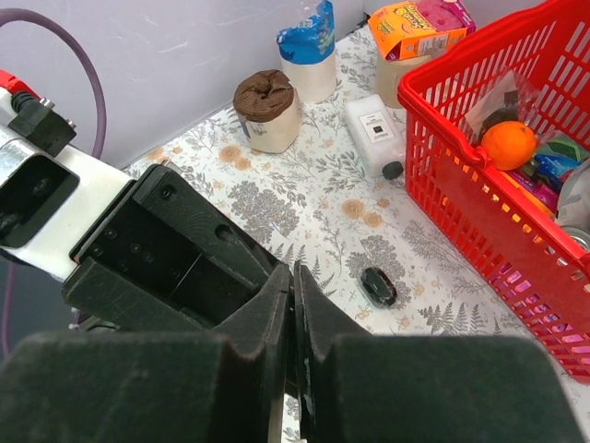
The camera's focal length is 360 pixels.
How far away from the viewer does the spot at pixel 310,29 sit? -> 25.3 inches
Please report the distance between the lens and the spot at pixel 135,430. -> 1.1 inches
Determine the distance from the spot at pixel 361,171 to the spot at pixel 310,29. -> 10.6 inches
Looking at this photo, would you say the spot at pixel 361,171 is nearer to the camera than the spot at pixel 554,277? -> Nope
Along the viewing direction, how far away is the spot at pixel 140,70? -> 27.2 inches
